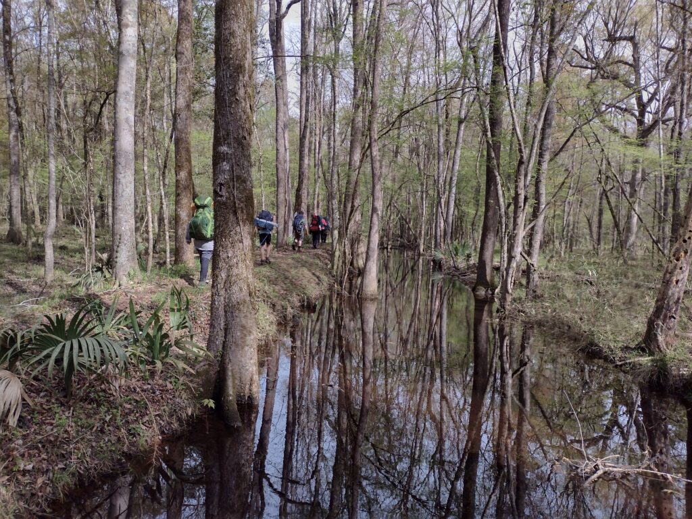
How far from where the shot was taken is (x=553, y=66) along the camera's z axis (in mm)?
10836

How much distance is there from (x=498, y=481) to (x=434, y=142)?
22.4 metres

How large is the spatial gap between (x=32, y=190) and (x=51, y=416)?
1490 cm

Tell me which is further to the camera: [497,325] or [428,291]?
[428,291]

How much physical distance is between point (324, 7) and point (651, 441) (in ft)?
70.8

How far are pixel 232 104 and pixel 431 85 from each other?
60.0 feet

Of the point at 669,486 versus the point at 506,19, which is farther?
the point at 506,19

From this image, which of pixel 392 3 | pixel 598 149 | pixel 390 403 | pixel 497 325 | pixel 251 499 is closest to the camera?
pixel 251 499

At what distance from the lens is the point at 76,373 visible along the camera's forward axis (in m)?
4.18

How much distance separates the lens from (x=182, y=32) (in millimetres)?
9016

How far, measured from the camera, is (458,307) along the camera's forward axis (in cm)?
1265

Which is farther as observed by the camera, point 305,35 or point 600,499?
point 305,35

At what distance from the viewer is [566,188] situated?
19984 millimetres

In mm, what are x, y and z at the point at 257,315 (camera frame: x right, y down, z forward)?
(-1549, 991, 7648)

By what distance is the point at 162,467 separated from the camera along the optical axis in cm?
404

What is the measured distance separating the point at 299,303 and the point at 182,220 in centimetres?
333

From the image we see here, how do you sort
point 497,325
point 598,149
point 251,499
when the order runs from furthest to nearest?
1. point 598,149
2. point 497,325
3. point 251,499

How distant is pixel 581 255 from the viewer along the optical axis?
16078 mm

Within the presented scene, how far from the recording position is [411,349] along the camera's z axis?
8.60 m

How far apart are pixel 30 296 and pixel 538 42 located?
13.4 meters

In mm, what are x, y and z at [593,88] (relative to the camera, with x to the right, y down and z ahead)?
(6232, -4310, 10953)

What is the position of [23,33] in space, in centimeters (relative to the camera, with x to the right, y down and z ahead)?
(-1217, -854, 1645)

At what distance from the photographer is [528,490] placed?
4.06 meters
